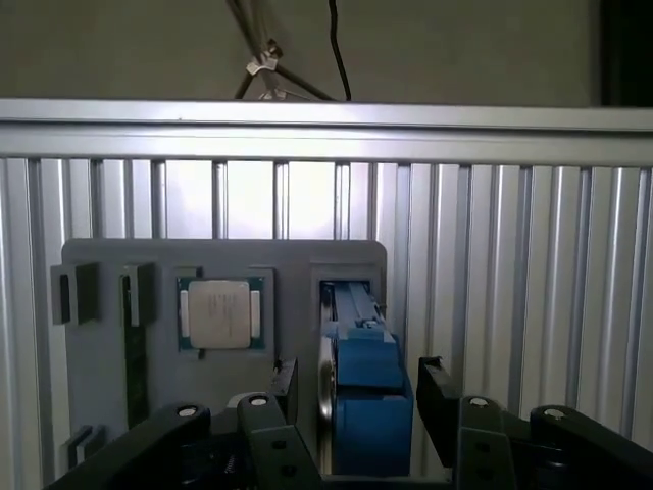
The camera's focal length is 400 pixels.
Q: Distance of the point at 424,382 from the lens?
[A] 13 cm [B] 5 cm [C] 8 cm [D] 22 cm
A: [A]
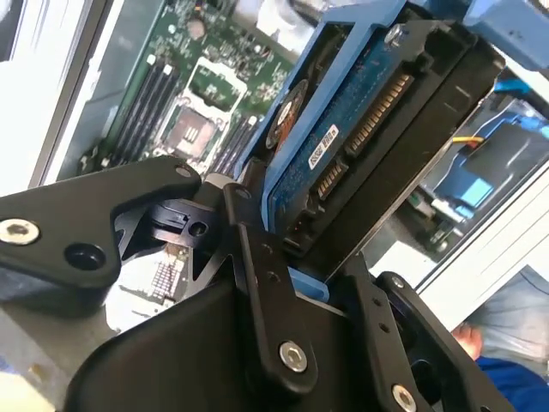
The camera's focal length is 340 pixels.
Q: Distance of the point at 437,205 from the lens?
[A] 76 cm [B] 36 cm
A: [B]
